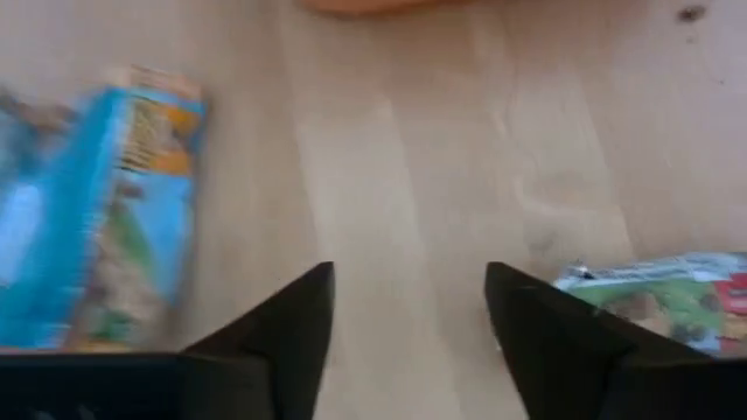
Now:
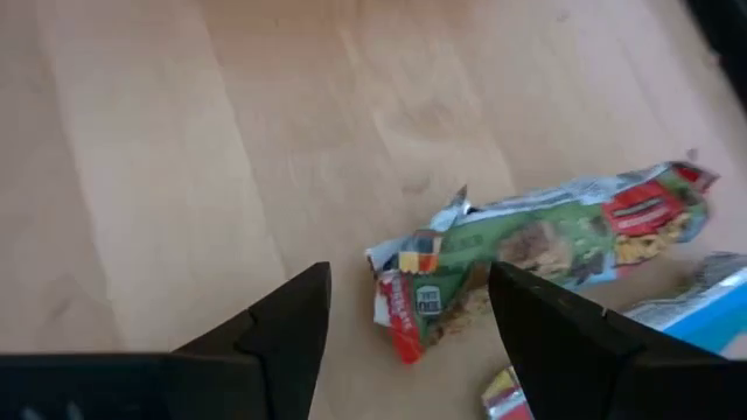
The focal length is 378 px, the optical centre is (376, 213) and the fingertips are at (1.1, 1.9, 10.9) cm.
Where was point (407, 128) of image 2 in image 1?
[541, 194]
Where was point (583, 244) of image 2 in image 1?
[687, 316]
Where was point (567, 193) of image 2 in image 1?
[679, 268]
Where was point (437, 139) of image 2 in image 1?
[565, 204]
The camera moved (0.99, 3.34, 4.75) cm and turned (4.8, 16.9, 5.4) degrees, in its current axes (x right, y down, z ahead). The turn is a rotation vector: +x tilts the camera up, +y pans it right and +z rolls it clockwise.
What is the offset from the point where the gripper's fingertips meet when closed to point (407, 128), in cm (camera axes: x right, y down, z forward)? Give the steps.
Same point in image 1: (541, 194)
Lens distortion: small
Corrected for the turn = (541, 194) rotated by (-4.8, -16.9, -5.4) degrees = (419, 217)
Disparity in y = 217 - 128 = 89 px
Pixels from centre = 217 - 213 = 4 px
Depth = (focal length · move down - pixels from centre · move ahead) / disparity = (378 · 3.34 - 4 · 4.75) / 89 = (1262.52 - 19) / 89 = 1243.52 / 89 = 14.0 cm
Right of the camera = (x - centre x) · depth / focal length = (407 - 376) · 14.0 / 378 = 1.1 cm
Down from the camera = (y - centre y) · depth / focal length = (128 - 213) · 14.0 / 378 = -3.1 cm
From the fingertips = (right, down, depth) - fingertips = (1.1, -3.1, 14.0) - (1.1, 1.9, 10.9) = (0.0, -5.0, 3.1) cm
Between the fingers? no
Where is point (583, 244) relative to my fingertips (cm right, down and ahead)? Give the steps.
Same point in image 1: (687, 316)
Lens distortion: small
Corrected for the turn = (687, 316) rotated by (-4.8, -16.9, -5.4) degrees = (545, 309)
Disparity in y = 309 - 244 = 65 px
Pixels from centre = 309 - 213 = 96 px
Depth = (focal length · move down - pixels from centre · move ahead) / disparity = (378 · 3.34 - 96 · 4.75) / 65 = (1262.52 - 456) / 65 = 806.52 / 65 = 12.4 cm
Right of the camera = (x - centre x) · depth / focal length = (583 - 376) · 12.4 / 378 = 6.8 cm
Down from the camera = (y - centre y) · depth / focal length = (244 - 213) · 12.4 / 378 = 1.0 cm
From the fingertips = (right, down, depth) - fingertips = (6.8, 1.0, 12.4) - (1.1, 1.9, 10.9) = (5.7, -0.9, 1.5) cm
Between the fingers? no
